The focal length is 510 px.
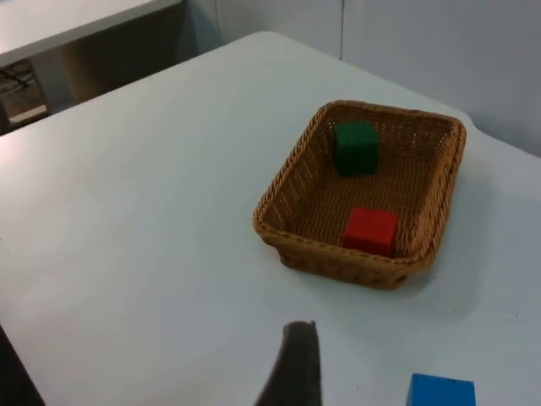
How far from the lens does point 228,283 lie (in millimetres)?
573

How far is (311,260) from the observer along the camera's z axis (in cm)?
55.1

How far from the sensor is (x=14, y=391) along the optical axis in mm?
491

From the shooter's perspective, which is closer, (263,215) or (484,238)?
(263,215)

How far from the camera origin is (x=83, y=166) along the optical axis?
755 millimetres

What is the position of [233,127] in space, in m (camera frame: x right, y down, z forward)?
(-0.056, -0.142, 0.809)

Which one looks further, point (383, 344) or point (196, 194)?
point (196, 194)

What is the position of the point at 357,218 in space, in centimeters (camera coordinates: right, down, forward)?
(9.3, 0.1, 54.7)

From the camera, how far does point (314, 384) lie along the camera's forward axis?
0.09m

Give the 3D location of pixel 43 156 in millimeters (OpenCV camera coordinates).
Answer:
(-339, -91, 779)

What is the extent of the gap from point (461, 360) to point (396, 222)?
0.483 ft

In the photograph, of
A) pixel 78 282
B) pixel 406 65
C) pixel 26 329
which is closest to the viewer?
pixel 26 329

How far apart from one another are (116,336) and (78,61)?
84.1cm

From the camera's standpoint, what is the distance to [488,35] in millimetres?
708

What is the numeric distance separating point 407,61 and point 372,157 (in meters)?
0.26

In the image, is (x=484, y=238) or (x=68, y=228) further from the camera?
(x=68, y=228)

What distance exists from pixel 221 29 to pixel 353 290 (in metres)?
0.85

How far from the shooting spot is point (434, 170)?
2.199 ft

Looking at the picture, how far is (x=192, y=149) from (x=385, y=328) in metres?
0.40

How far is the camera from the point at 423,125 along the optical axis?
0.68 metres

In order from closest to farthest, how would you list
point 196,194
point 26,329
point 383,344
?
point 383,344, point 26,329, point 196,194

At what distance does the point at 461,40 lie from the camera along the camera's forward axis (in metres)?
0.74

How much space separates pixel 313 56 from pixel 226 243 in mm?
506
